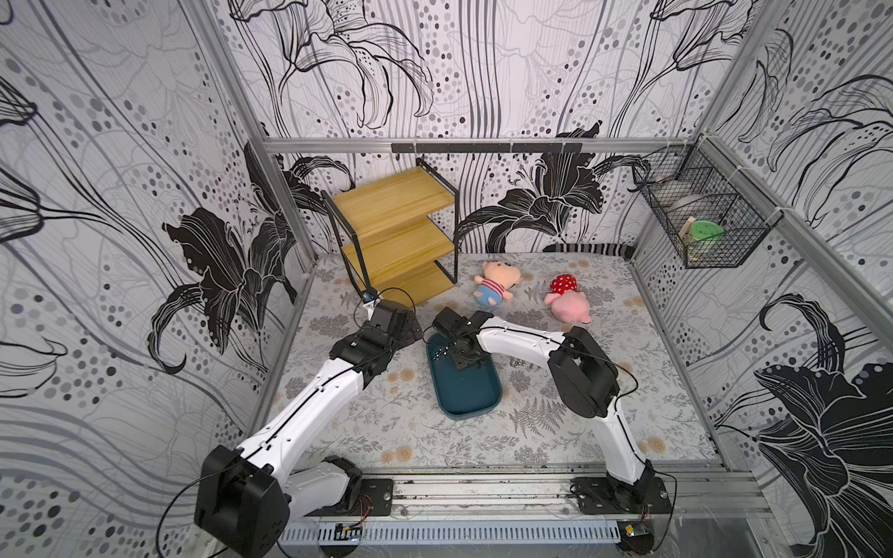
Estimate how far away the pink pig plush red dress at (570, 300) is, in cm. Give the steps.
Edge pixels: (550, 280), (591, 321)
True size ≈ 18.5 cm
Apparent size = √((591 − 550)² + (321 − 280)²) = 58 px
Focal length ≈ 340 px
Depth = focal length × true size / apparent size = 340 × 18.5 / 58 = 108.4 cm
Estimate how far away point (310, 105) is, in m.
0.868
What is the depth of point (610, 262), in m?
1.218
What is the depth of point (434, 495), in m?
0.764
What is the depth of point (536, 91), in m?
0.852
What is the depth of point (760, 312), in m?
0.763
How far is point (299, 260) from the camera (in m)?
1.203
